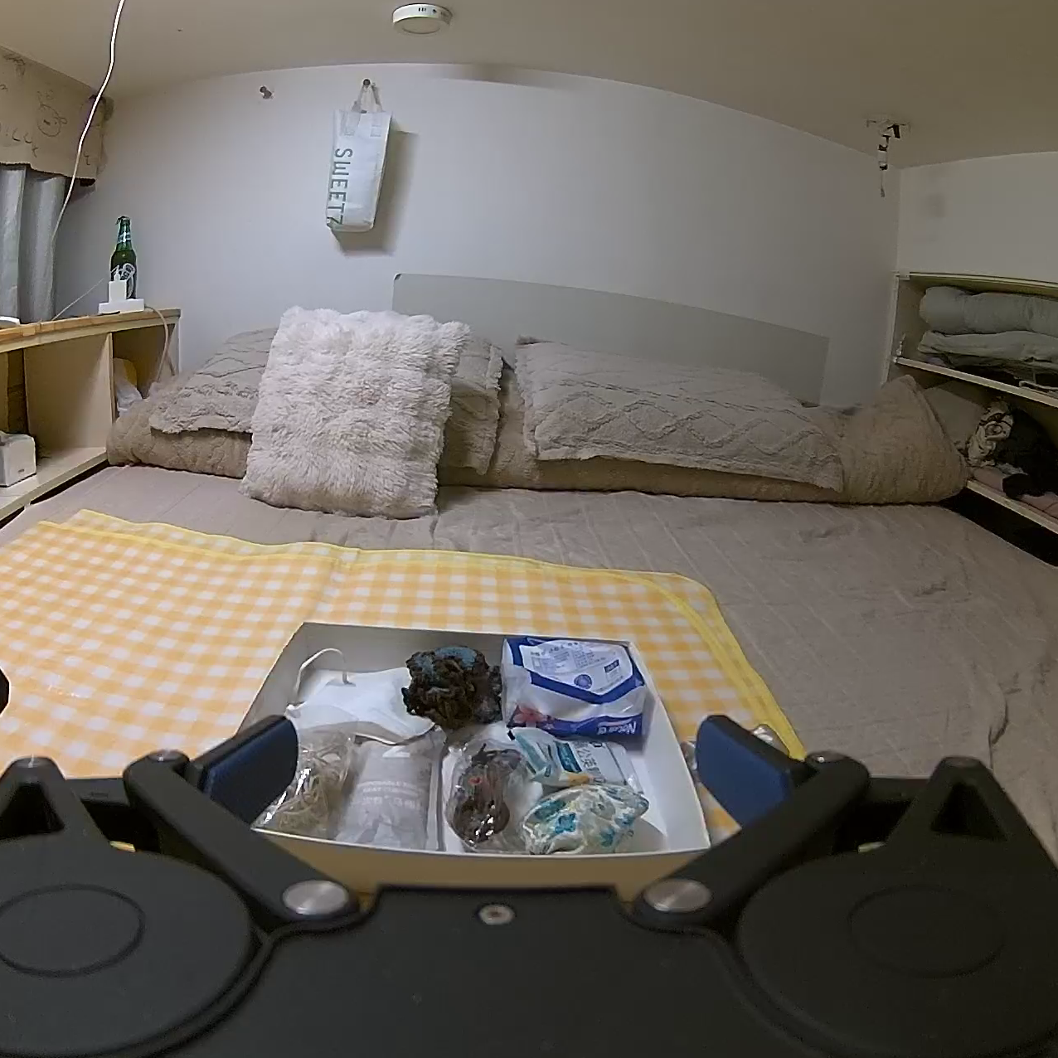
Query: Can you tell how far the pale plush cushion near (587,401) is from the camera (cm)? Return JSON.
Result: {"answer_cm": 117.1}
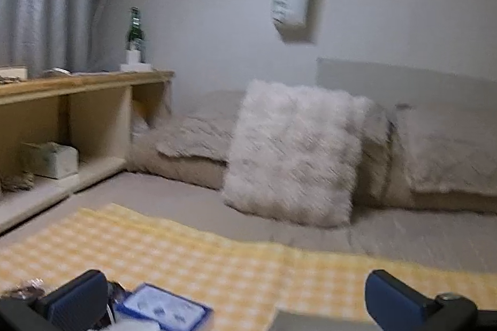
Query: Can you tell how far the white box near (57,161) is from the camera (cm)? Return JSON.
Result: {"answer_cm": 102.5}
